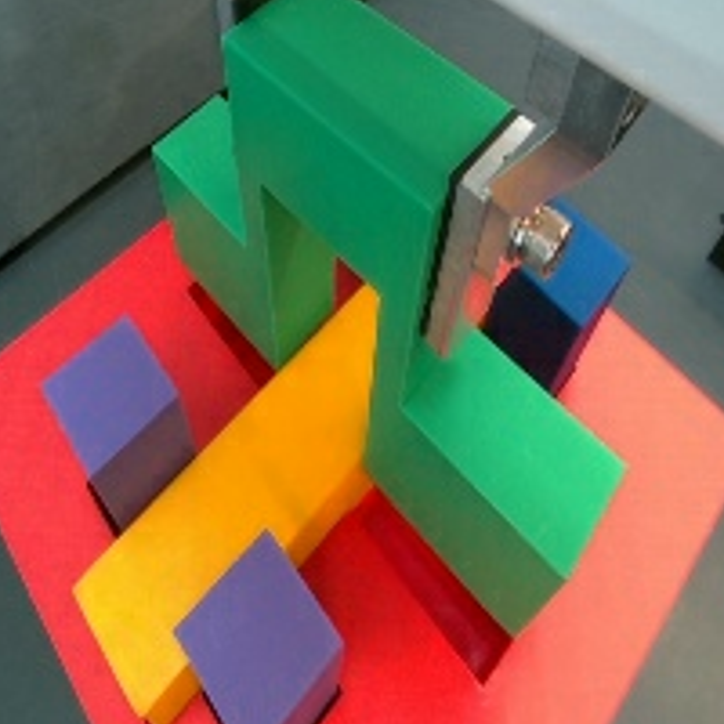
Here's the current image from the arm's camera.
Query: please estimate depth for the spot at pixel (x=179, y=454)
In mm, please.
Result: 179
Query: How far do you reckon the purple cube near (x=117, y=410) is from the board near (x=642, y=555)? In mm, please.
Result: 182
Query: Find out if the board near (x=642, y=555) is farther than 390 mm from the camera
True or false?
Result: false
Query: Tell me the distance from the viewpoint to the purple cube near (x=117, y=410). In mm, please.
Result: 157
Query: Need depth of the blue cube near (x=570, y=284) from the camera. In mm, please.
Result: 188
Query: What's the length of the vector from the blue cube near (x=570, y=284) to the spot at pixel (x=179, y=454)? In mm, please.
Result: 132
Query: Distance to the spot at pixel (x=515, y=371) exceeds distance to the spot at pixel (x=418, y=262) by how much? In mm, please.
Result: 45
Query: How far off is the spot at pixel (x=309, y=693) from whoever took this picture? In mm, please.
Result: 135
